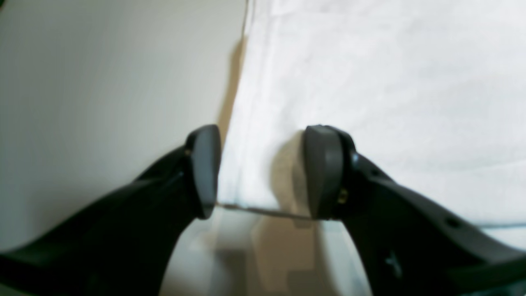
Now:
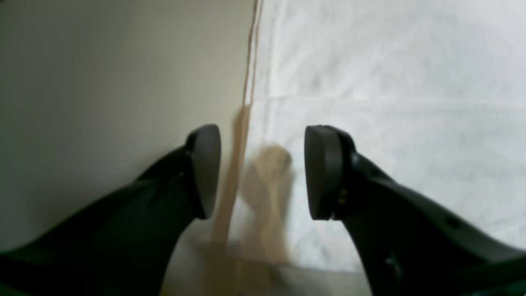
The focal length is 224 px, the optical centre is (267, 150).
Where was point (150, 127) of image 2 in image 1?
[147, 161]
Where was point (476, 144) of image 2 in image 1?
out of view
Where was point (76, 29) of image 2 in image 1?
[66, 42]
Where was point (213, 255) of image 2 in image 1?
out of view
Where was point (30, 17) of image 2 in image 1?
[17, 29]
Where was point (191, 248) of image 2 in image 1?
out of view
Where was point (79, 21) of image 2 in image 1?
[70, 32]
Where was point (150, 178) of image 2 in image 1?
on the gripper
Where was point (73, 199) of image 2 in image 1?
hidden
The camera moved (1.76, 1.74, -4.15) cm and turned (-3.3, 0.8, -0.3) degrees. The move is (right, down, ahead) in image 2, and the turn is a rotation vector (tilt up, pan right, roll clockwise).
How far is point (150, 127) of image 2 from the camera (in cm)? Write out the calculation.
In image 1: (147, 161)
Lens distortion: small
Corrected for the turn = (147, 161) rotated by (3.3, -0.8, 0.3) degrees = (143, 147)
Parallax in y = 147 − 127 = 20 px
Pixels from centre = 147 − 150 = -3 px
Depth = (focal length × move down − pixels from centre × move ahead) / parallax = (224 × 1.74 − (-3) × (-4.15)) / 20 = (389.76 − 12.45) / 20 = 377.31 / 20 = 18.9 cm
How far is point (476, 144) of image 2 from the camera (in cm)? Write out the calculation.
In image 1: out of view, so can't triangulate
Depth ≈ 12.8 cm
